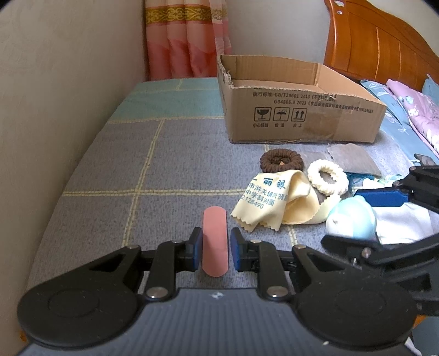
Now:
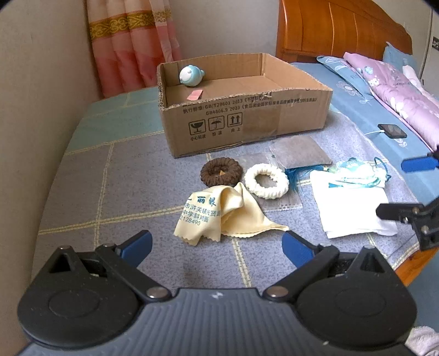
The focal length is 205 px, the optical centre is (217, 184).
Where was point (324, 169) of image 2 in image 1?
[375, 179]
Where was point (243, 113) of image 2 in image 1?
[307, 110]
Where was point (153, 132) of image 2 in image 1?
[207, 116]
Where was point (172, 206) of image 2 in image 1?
[227, 188]
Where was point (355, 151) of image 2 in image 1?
[400, 169]
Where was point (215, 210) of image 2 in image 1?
[284, 194]
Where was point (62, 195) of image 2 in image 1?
[98, 160]
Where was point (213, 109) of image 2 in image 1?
[281, 99]
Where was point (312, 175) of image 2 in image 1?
[365, 183]
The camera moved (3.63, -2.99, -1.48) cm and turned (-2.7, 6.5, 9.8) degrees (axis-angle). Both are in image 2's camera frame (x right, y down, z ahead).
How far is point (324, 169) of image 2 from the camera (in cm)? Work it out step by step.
Same point in image 1: (375, 179)
Lens distortion: too large to triangulate
Estimated depth ≈ 25.5 cm
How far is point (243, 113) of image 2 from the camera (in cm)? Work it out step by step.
Same point in image 1: (307, 110)
Lens distortion: too large to triangulate
Estimated depth ≈ 24.7 cm
